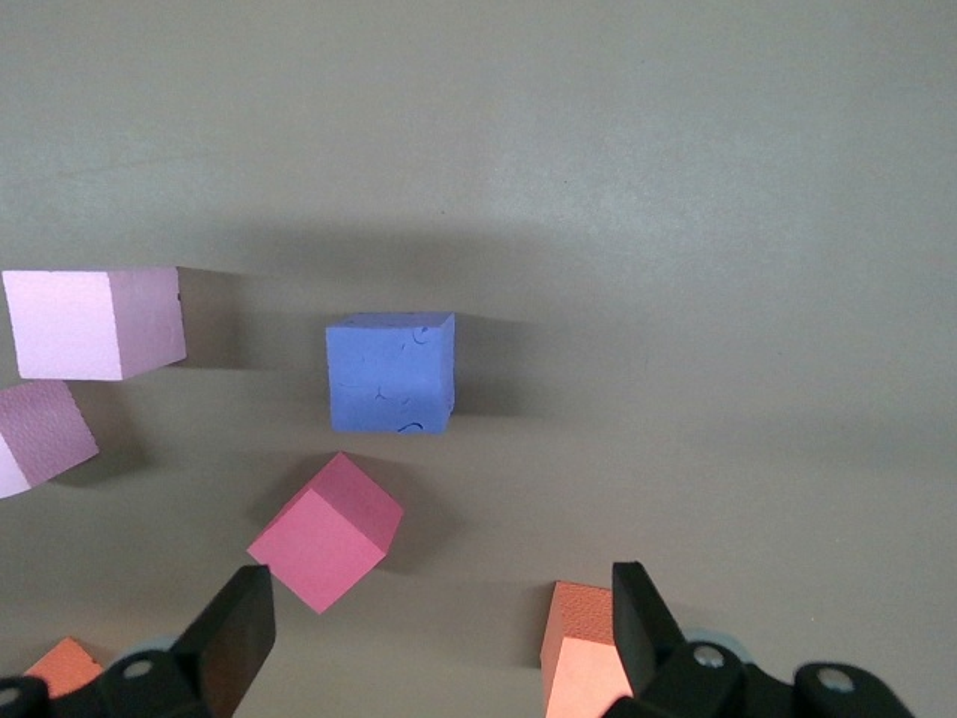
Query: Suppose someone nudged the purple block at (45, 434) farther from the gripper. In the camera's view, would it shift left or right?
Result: Left
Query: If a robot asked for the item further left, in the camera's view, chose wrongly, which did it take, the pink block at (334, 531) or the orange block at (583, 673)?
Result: The orange block
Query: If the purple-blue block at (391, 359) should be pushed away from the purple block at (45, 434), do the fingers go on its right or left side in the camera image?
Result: Left
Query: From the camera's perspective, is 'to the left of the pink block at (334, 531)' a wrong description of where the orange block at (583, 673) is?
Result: Yes
